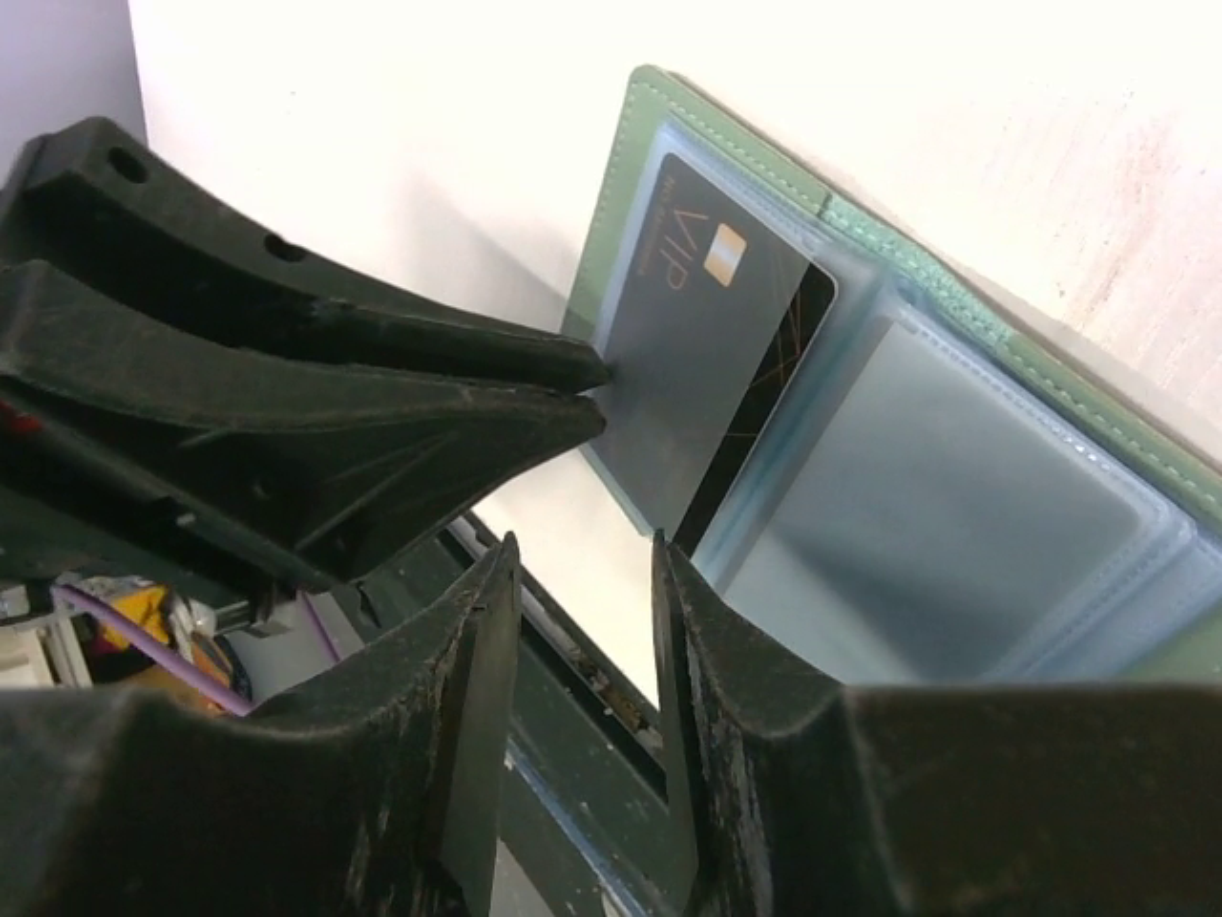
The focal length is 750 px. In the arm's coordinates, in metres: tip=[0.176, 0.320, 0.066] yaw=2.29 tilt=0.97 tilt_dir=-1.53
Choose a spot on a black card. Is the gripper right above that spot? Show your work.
Black card: pixel (718, 314)
Going straight down, the gripper lands at: (722, 508)
Offset right in the picture ≈ -0.001 m
Offset up in the picture ≈ 0.045 m
Picture right, in the arm's axes = (cos(yaw), sin(yaw)) = (cos(2.29), sin(2.29)) = (-0.659, 0.752)
Picture up, in the arm's axes = (-sin(yaw), cos(yaw)) = (-0.752, -0.659)
Move = offset right × picture right + offset up × picture up = -0.001 × (-0.659, 0.752) + 0.045 × (-0.752, -0.659) = (-0.033, -0.030) m
Goal = tip + move = (0.176, 0.320) + (-0.033, -0.030) = (0.143, 0.290) m
Length of the move = √((-0.033)² + (-0.030)²) = 0.045 m
Lined up (within 0.02 m)? 0.045 ≥ 0.02, so no
